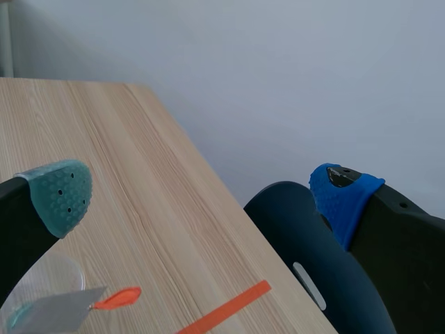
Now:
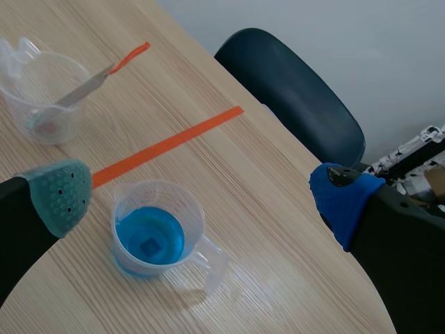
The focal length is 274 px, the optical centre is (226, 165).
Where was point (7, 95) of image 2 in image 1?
out of view
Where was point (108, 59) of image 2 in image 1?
[129, 222]
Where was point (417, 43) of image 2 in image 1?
out of view
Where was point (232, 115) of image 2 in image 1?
[256, 294]
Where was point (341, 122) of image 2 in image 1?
hidden
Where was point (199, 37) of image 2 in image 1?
[241, 161]
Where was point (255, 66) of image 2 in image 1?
[290, 223]
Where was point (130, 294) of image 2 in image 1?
out of view
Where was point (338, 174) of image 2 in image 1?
on the gripper
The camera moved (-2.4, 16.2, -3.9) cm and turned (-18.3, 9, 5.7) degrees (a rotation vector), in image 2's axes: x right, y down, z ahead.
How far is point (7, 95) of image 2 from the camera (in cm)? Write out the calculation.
Same point in image 1: out of view, so can't triangulate
Depth by eye ≈ 27.5 cm
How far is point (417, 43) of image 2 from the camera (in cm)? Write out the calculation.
Same point in image 1: out of view, so can't triangulate
Depth by eye ≈ 115.2 cm
